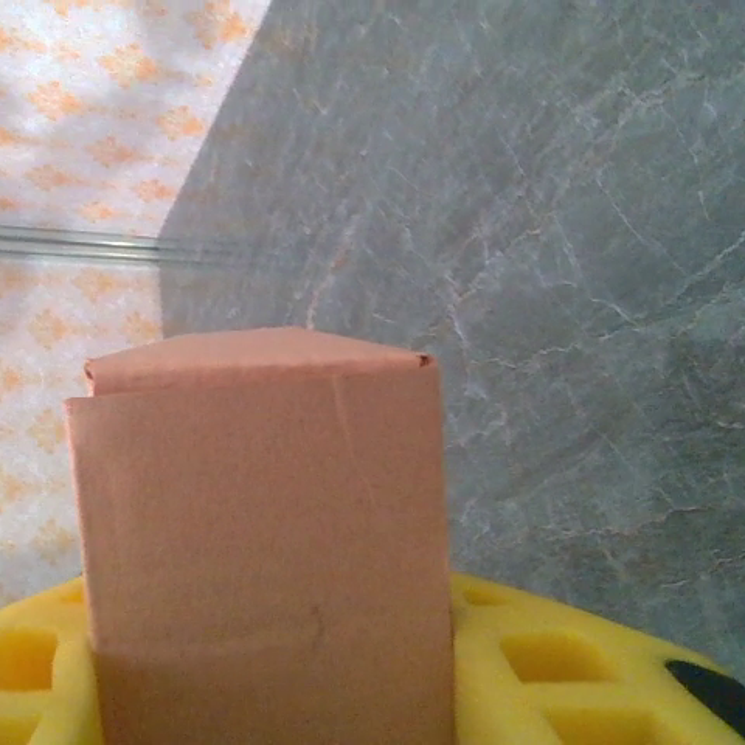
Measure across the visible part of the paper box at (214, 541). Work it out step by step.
Actual size ≈ 4.1 cm
Opposite edges: (84, 547), (445, 532)
Apparent size = √((445 - 84)² + (547 - 532)²) = 361 px
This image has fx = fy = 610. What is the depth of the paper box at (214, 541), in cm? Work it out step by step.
Distance from the camera = focal length × actual size / apparent size = 610 × 4.1 / 361 = 6.9 cm
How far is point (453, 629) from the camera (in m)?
0.072
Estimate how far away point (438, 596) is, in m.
0.070
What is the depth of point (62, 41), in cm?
51.9
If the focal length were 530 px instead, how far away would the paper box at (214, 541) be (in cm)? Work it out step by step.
Distance from the camera = focal length × actual size / apparent size = 530 × 4.1 / 361 = 6.0 cm
